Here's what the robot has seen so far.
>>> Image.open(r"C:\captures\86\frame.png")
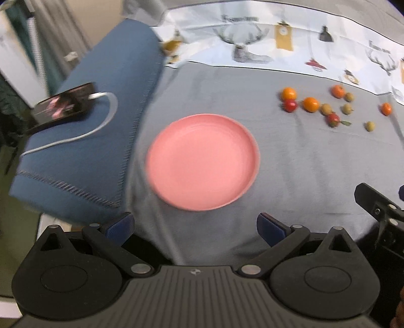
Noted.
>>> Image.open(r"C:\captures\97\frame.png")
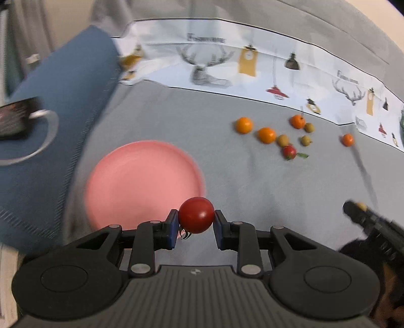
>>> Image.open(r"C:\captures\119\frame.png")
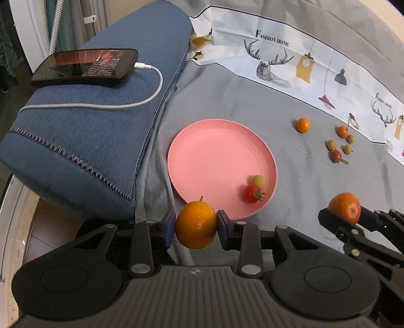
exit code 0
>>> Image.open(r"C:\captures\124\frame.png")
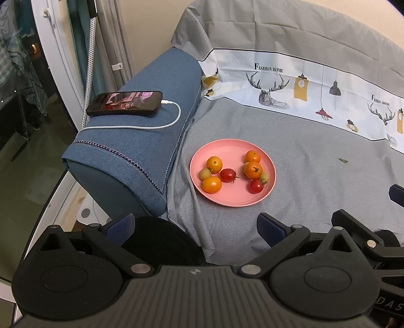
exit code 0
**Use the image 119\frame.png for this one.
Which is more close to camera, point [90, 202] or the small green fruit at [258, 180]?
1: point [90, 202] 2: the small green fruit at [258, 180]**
1

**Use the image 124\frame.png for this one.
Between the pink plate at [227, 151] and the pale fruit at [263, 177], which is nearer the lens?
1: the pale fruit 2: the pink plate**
1

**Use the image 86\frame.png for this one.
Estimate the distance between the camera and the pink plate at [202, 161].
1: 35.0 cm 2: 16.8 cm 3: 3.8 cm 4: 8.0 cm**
1

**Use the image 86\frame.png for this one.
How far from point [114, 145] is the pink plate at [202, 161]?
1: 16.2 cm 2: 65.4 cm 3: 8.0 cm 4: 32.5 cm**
1

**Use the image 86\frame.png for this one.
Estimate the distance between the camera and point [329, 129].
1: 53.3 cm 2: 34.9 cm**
2

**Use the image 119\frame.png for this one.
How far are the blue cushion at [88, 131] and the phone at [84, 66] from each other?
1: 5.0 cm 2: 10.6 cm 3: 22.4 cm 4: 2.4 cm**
2

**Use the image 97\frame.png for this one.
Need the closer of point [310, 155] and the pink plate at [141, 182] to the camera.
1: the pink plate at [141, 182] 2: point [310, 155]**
1

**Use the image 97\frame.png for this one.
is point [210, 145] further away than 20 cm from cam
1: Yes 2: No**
1

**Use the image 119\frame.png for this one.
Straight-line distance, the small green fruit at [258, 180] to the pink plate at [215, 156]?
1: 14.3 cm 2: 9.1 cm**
2

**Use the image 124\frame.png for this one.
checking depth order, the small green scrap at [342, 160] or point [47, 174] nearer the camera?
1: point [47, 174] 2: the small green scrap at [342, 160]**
2

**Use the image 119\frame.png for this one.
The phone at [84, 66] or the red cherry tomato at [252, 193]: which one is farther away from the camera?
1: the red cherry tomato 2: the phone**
1

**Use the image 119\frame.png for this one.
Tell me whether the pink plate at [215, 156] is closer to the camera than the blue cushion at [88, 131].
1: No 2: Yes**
1

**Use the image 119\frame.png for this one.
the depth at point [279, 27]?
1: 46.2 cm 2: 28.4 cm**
1

